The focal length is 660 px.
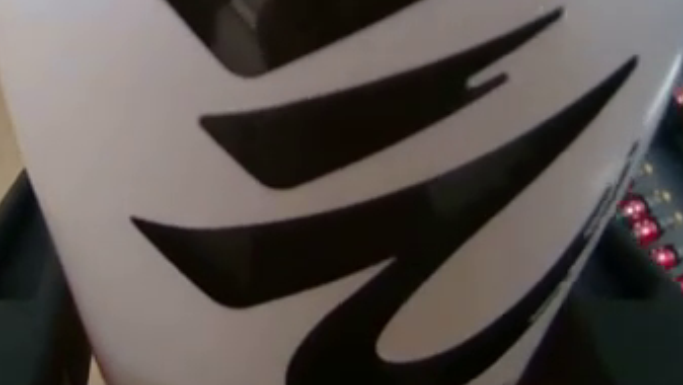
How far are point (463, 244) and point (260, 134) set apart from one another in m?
0.023

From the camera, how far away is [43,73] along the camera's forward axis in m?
0.056

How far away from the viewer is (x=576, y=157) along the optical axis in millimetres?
65

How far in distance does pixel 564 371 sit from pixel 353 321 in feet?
0.101

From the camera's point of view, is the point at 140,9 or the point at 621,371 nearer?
the point at 140,9

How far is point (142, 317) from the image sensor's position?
2.85 inches

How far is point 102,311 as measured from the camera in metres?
0.075

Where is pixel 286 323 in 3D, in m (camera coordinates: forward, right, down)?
(0.069, -0.006, 0.013)

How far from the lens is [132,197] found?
6.1cm

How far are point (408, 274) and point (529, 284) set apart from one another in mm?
15

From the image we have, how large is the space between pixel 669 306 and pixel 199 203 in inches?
2.29

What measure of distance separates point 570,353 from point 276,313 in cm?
3.7

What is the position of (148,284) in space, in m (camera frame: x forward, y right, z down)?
(0.068, -0.020, 0.010)

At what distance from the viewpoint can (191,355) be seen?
0.074 m

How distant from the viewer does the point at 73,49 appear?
5.4 centimetres

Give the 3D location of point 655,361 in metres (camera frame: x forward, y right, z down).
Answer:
(0.078, 0.033, 0.018)

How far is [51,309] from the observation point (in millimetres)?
75

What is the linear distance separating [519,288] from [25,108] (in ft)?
0.176

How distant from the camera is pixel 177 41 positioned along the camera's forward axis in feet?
0.170

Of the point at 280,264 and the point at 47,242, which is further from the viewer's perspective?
the point at 47,242

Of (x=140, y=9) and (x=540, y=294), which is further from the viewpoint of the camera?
(x=540, y=294)
